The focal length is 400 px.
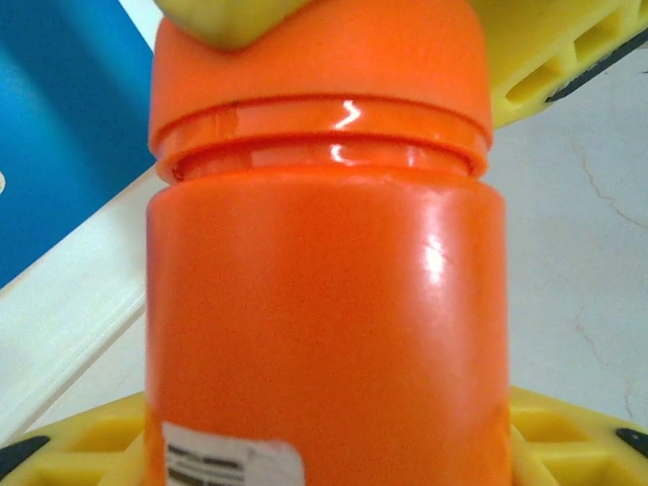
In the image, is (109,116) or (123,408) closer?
(123,408)

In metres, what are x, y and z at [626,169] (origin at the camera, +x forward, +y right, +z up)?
(0.359, 0.275, 0.066)

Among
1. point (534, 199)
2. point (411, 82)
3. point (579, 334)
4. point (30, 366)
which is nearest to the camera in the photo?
point (411, 82)

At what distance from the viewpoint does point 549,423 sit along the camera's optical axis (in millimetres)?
68

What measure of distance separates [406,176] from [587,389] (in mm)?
270

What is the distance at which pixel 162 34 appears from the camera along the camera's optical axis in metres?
0.060

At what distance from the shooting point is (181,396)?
2.11 inches

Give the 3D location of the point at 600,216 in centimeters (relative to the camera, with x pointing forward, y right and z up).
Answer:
(33.5, 23.5, 2.2)

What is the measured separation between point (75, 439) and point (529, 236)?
36.5 cm

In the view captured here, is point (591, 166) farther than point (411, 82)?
Yes

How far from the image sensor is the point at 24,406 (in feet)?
1.464

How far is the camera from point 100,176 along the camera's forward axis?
459 millimetres

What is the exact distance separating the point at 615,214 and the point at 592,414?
33.3cm

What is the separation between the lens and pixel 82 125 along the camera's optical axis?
436 mm

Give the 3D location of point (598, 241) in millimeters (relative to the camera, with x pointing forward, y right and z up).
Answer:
(318, 222, 1)

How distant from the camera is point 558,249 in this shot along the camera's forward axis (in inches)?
12.91

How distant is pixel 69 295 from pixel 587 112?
0.622m

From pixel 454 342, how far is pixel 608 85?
545 mm

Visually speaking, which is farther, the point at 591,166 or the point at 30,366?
the point at 30,366

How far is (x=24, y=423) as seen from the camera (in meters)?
0.446

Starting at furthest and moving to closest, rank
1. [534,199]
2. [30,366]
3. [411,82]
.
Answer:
[30,366]
[534,199]
[411,82]

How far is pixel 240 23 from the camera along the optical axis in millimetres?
49

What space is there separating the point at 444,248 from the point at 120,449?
0.063 meters
